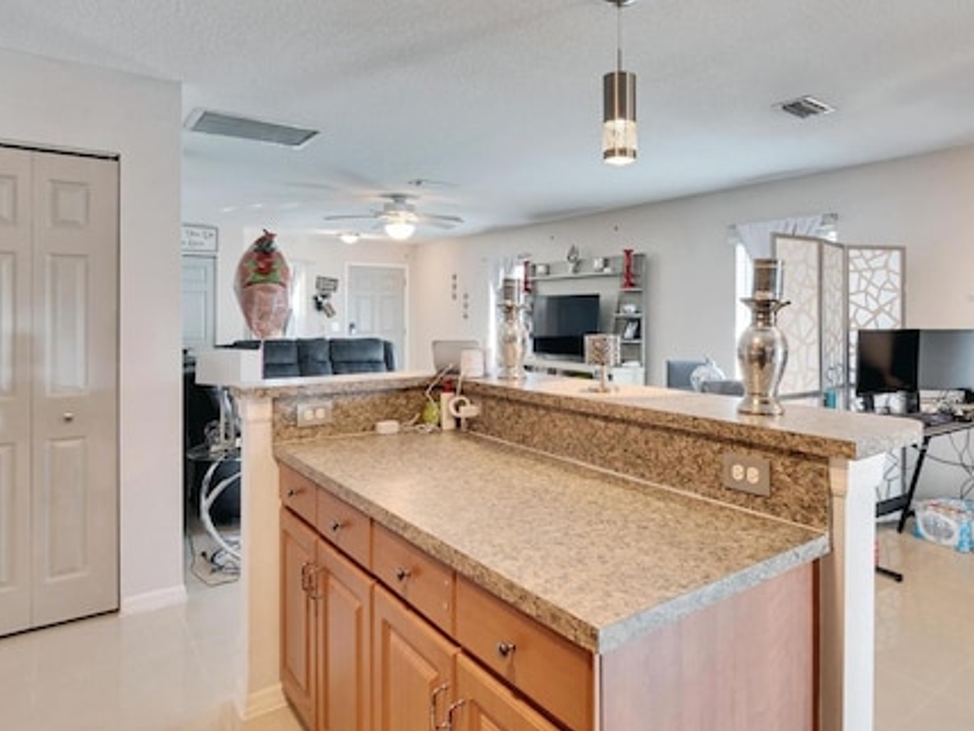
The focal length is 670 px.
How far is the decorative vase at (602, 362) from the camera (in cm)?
214.8
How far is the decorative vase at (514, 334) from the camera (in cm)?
252.0
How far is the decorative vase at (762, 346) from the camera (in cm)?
165.2
